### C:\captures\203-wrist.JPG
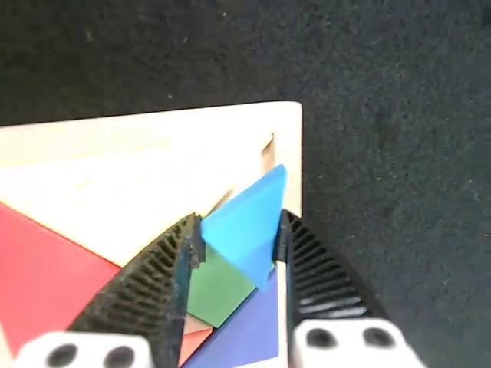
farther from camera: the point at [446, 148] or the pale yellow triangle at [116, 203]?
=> the point at [446, 148]
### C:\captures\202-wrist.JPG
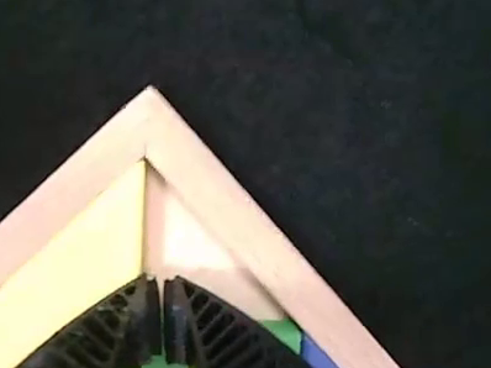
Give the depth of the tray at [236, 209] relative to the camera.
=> about 12.5 cm
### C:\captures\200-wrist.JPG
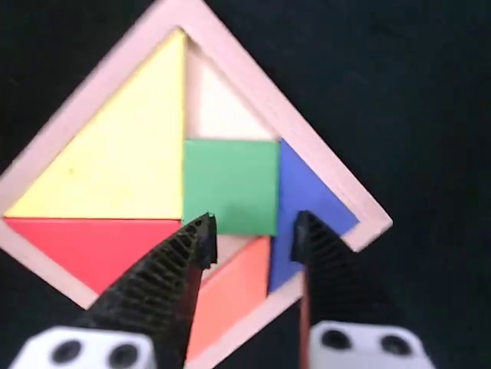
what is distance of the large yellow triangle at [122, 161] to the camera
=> about 13.7 cm
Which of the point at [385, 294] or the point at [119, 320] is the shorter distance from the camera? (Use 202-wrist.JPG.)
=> the point at [119, 320]
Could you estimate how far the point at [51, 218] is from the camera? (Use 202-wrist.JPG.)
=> about 11.8 cm
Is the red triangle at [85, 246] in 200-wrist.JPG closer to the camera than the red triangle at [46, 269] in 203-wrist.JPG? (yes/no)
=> no
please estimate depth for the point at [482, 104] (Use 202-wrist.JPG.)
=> about 13.2 cm
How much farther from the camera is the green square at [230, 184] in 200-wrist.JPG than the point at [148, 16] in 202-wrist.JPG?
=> 2.1 cm
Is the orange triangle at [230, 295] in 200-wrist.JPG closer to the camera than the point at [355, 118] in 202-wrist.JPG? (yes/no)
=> no
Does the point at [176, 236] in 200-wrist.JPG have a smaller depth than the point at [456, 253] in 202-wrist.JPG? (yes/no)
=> yes
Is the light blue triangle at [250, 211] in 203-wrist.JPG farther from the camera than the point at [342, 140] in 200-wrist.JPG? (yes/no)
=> no
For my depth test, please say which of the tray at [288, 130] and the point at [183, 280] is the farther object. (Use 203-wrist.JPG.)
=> the tray at [288, 130]
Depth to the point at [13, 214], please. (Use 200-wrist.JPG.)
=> about 14.0 cm
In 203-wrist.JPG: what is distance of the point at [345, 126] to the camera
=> about 14.3 cm
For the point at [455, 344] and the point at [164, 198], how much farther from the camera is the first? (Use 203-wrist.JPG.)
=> about 8.6 cm
